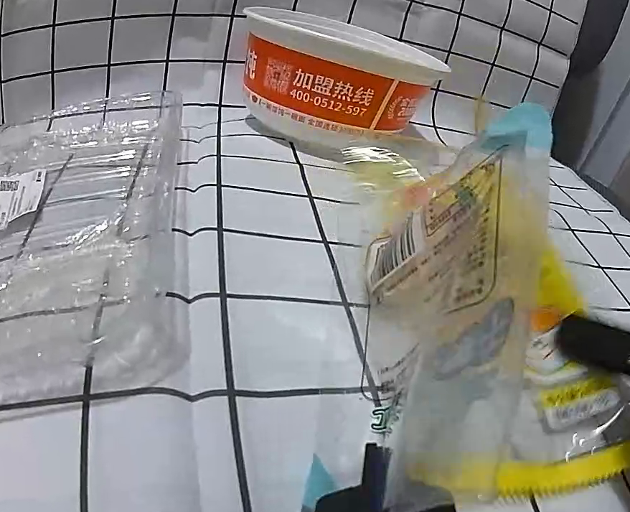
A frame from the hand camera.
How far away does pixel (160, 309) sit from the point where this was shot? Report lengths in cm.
~14.8 cm

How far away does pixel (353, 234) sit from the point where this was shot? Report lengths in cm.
~21.2 cm

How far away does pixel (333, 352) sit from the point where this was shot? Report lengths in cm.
~15.0 cm

